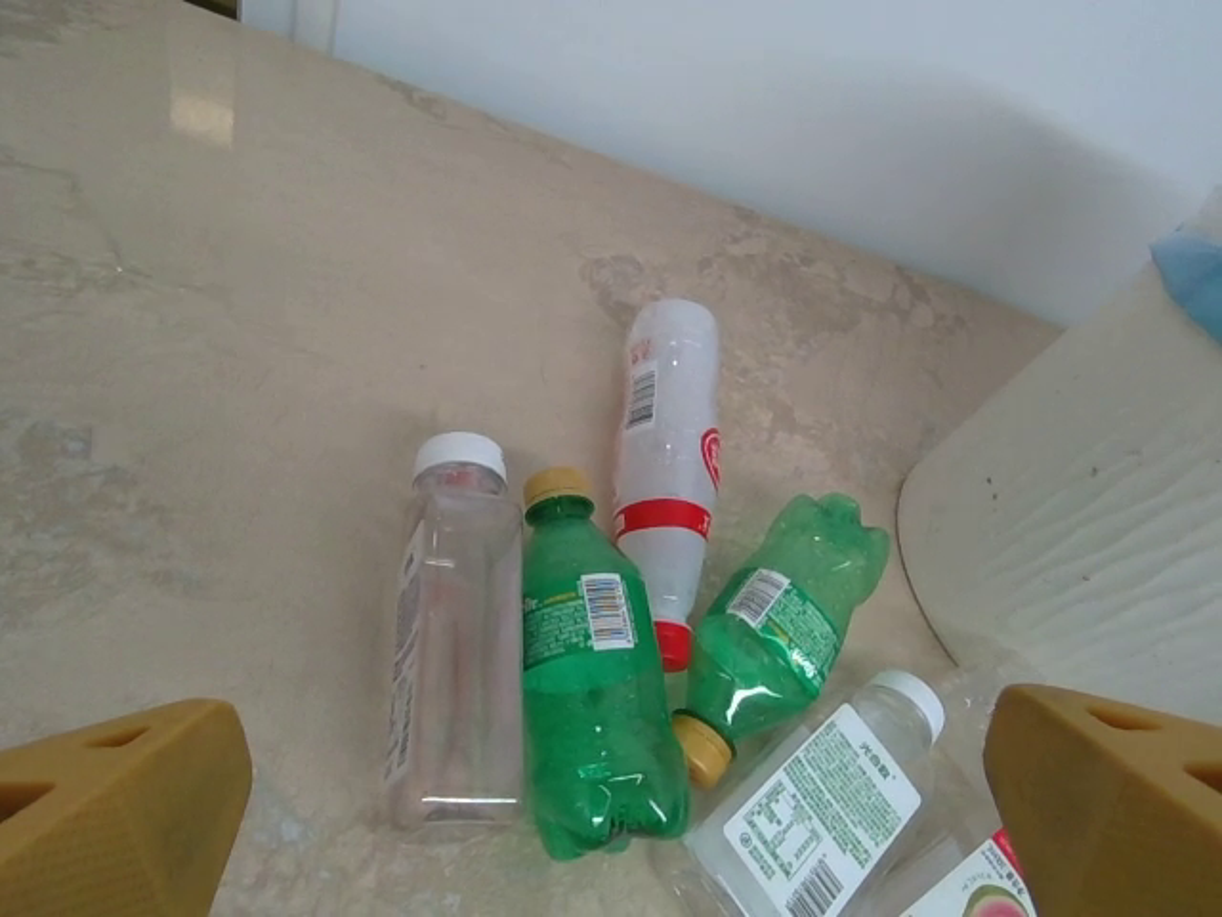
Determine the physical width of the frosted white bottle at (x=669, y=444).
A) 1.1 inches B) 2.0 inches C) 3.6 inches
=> B
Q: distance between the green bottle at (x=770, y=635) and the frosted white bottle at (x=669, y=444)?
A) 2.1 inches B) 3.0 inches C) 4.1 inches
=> C
